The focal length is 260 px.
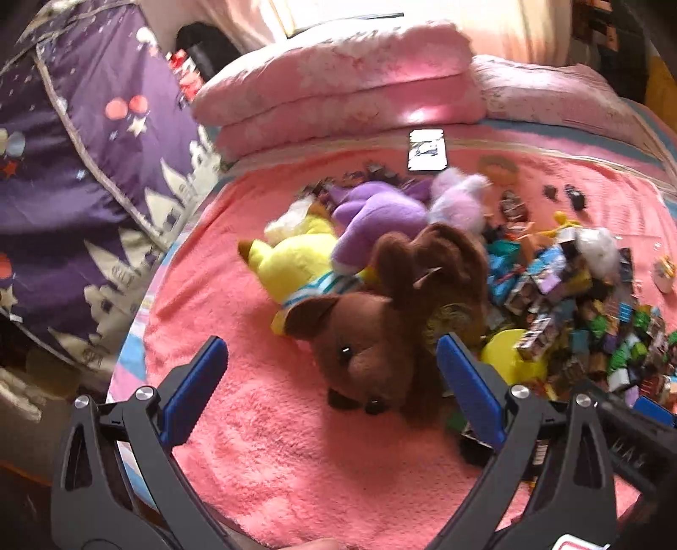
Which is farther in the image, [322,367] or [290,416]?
[290,416]

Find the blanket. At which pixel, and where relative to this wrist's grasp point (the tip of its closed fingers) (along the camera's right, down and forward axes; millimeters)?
[296, 457], offset (-40, 171, 96)

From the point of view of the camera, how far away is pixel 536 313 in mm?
207

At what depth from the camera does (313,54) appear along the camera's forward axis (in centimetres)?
45.1

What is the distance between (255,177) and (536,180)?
623 mm

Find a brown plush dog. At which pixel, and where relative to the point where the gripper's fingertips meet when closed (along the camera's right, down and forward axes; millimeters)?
(381, 339), offset (36, 20, 62)

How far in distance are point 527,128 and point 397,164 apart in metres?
0.42

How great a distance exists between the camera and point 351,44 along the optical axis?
419mm

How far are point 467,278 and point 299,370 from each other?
21.5 cm

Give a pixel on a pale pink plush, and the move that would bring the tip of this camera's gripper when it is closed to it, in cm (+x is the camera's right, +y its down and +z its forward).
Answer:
[461,203], offset (15.5, -11.3, 15.3)

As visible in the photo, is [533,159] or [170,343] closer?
[170,343]

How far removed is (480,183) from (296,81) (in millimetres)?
491

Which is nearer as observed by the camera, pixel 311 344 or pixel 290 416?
pixel 311 344

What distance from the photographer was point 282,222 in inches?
14.80

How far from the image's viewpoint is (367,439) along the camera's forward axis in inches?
8.65

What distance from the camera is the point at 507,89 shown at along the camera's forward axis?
0.47 m

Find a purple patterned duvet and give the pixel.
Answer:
(85, 169)

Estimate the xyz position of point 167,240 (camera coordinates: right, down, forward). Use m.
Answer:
(-0.706, -0.117, 0.943)

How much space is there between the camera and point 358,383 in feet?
0.59

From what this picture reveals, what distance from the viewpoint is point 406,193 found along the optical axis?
406 millimetres

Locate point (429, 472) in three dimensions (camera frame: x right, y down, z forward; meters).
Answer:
(0.093, 0.198, 0.183)
